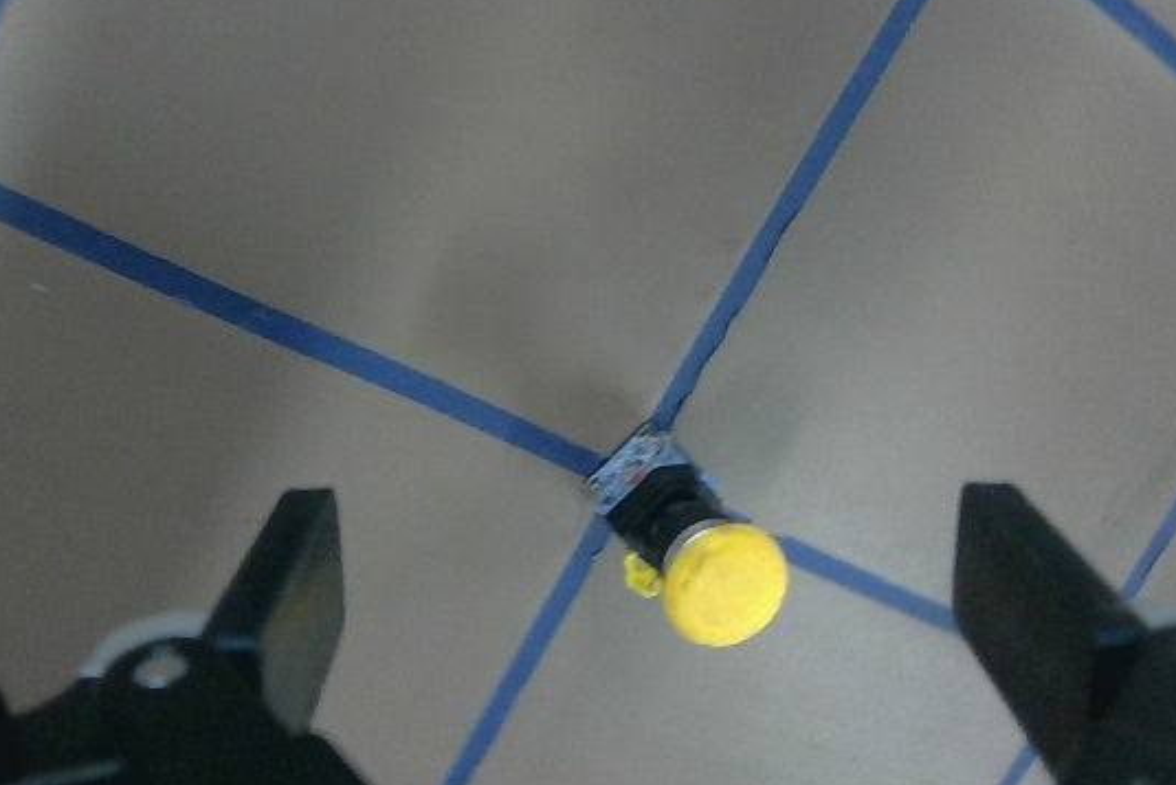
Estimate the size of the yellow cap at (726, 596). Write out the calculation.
True size ≈ 3.8 cm
Endpoints: (726, 524), (726, 645)
Size in the image = 645 - 524 = 121 px
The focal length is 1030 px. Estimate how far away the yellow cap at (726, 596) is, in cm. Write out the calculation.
Depth = focal length * true size / size in the image = 1030 * 3.8 / 121 = 32.3 cm
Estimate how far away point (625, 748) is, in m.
0.41
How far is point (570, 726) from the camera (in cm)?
40.5
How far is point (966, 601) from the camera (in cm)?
14.1
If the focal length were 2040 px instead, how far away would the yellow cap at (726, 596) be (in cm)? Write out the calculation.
Depth = focal length * true size / size in the image = 2040 * 3.8 / 121 = 64.1 cm
